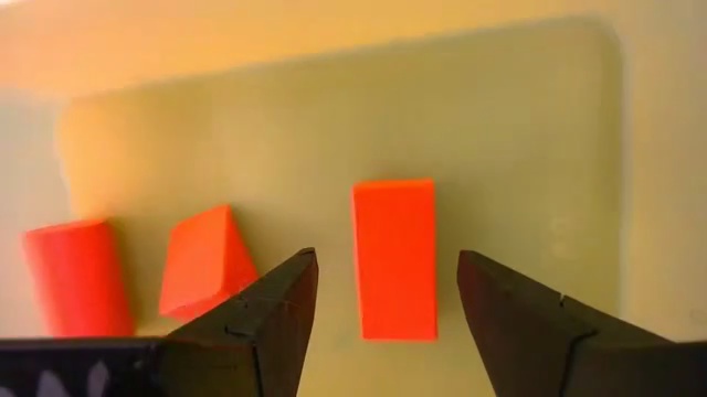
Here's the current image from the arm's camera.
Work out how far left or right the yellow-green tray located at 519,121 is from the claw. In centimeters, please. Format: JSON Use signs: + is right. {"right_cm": 4.8}
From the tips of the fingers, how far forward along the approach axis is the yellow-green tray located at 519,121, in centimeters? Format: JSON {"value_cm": 3.2}
